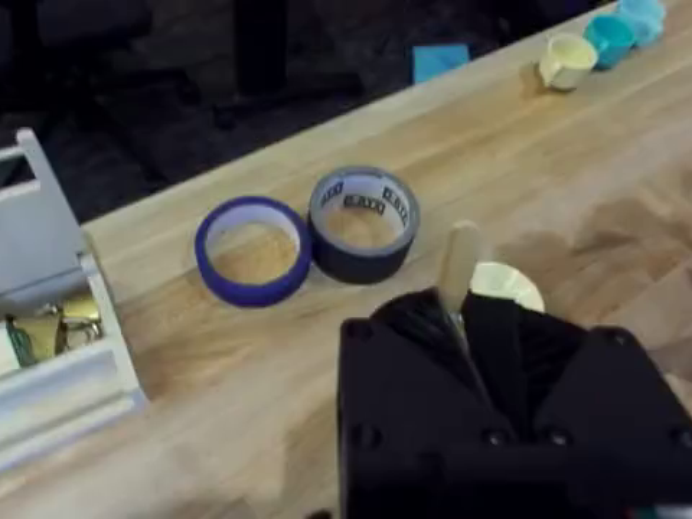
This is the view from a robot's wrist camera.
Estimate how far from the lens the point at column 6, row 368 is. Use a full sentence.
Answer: The point at column 6, row 368 lies at roughly 33.2 centimetres from the camera.
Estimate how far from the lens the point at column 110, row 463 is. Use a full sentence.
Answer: The point at column 110, row 463 lies at roughly 35.7 centimetres from the camera.
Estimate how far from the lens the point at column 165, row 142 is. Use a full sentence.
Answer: The point at column 165, row 142 lies at roughly 162.7 centimetres from the camera.
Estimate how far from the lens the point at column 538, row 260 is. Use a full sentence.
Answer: The point at column 538, row 260 lies at roughly 49.1 centimetres from the camera.
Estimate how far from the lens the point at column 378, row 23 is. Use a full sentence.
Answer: The point at column 378, row 23 lies at roughly 202.6 centimetres from the camera.
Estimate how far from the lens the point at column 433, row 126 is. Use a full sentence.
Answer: The point at column 433, row 126 lies at roughly 56.2 centimetres from the camera.
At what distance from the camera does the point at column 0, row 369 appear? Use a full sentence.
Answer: The distance between the camera and the point at column 0, row 369 comes out to 33.1 centimetres.
